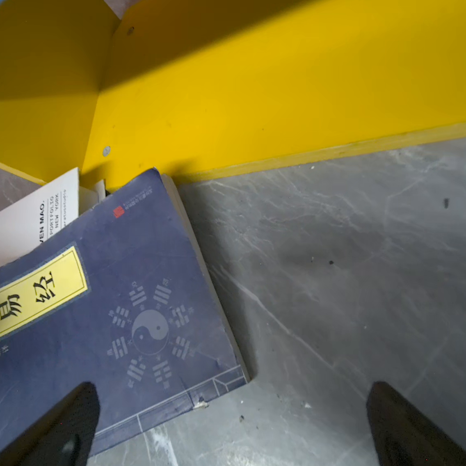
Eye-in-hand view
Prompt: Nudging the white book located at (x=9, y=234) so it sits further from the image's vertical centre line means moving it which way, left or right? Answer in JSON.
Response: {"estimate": "left"}

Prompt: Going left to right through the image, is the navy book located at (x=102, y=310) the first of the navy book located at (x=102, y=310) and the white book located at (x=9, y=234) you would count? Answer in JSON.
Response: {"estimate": "no"}

